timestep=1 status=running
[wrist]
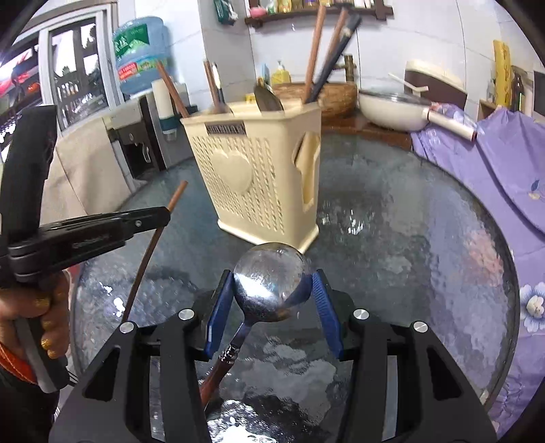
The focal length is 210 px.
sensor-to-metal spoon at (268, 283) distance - 110 millimetres
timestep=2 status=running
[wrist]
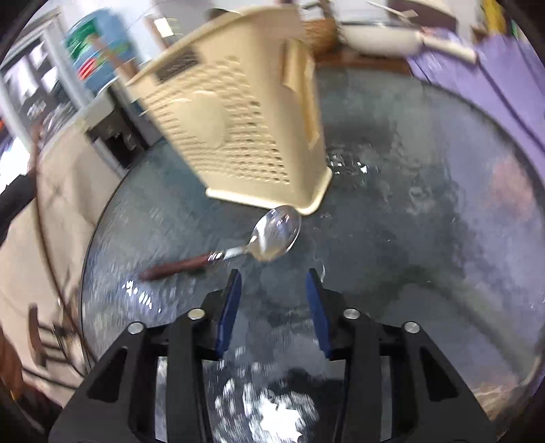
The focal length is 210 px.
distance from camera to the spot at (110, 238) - 276 millimetres
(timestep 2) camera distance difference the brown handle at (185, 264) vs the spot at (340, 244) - 32 millimetres
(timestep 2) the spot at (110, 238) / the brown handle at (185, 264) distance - 208 millimetres
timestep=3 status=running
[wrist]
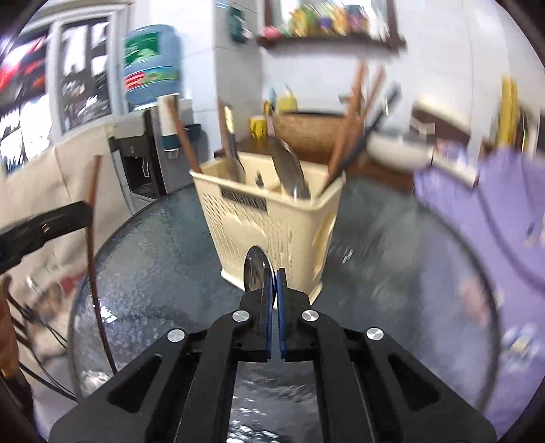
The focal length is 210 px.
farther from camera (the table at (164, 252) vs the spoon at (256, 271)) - the table
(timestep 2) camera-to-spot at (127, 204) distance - 318 millimetres
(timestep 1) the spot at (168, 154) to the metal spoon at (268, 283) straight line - 939 millimetres
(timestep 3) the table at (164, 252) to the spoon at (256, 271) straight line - 283 millimetres
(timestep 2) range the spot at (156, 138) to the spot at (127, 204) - 604 millimetres
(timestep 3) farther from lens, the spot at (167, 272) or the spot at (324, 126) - the spot at (324, 126)
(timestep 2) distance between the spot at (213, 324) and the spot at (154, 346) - 26 millimetres
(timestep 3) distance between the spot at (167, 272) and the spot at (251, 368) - 202 millimetres
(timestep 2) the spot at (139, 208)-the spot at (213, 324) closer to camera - the spot at (213, 324)
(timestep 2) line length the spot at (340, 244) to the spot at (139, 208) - 301 millimetres
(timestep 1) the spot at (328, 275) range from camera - 214 millimetres
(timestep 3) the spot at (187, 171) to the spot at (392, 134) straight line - 910 millimetres
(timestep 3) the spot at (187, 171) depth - 963 millimetres
